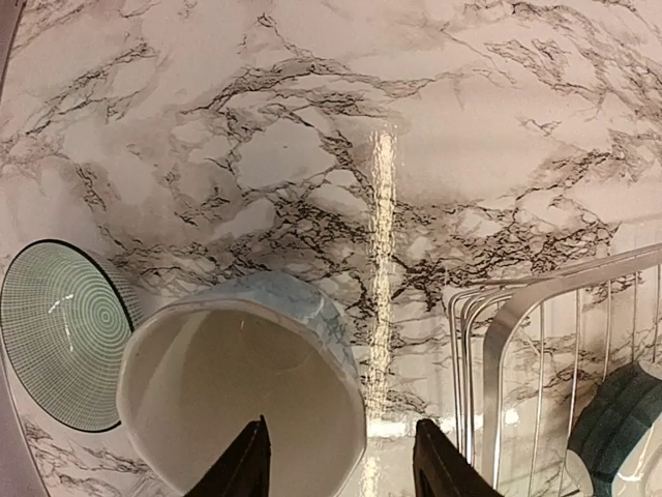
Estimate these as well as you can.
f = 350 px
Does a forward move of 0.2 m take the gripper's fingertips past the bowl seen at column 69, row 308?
Yes
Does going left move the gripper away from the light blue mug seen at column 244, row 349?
No
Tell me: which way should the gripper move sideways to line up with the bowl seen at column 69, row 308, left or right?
Left
